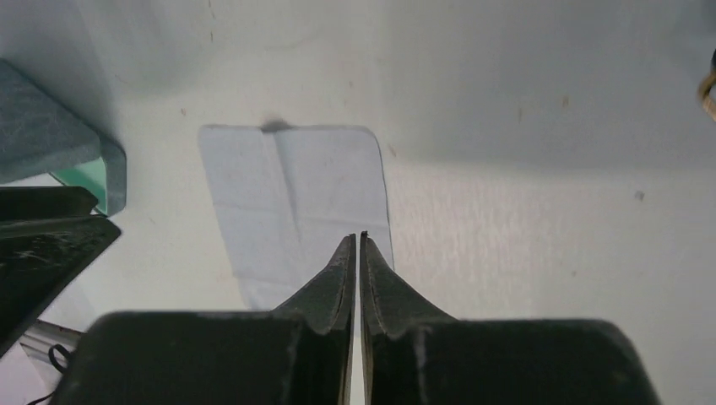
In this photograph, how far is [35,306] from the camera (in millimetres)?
144

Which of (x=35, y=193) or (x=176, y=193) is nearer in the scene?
(x=35, y=193)

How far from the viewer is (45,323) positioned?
0.55 metres

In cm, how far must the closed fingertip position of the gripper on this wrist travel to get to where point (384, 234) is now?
5.3

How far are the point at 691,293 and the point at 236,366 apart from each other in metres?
0.18

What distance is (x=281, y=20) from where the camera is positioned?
0.582 ft

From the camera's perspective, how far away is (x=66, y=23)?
251 mm

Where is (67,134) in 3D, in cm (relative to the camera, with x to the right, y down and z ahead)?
(-19.8, -4.6, 24.2)

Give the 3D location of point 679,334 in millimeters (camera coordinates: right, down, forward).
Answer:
(134, 56, 152)

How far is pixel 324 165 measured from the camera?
0.20 meters

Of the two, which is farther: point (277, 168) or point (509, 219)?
point (277, 168)

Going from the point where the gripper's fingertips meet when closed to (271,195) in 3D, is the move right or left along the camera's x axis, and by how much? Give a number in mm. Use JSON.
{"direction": "left", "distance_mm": 54}

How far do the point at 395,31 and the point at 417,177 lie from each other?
6.6cm

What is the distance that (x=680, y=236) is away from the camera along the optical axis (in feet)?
0.45

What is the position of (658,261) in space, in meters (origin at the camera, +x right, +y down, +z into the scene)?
(0.120, 0.024, 0.145)

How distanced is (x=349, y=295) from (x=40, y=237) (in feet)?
0.44

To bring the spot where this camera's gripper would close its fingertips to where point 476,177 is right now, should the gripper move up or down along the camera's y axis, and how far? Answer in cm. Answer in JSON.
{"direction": "up", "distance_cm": 2.8}

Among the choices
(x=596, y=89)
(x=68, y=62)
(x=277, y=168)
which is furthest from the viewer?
(x=68, y=62)

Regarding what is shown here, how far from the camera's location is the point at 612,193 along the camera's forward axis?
0.14m

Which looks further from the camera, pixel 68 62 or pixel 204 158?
pixel 68 62

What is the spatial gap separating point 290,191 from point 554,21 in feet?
0.51

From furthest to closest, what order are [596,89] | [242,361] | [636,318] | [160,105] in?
[160,105] > [636,318] > [596,89] > [242,361]

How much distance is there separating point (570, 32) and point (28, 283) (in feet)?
0.74

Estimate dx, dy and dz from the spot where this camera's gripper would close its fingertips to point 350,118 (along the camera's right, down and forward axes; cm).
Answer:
(-0.4, -5.9, 3.2)

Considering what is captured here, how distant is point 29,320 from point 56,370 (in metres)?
0.66

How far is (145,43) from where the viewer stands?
0.737ft

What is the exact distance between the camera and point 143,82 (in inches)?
9.43
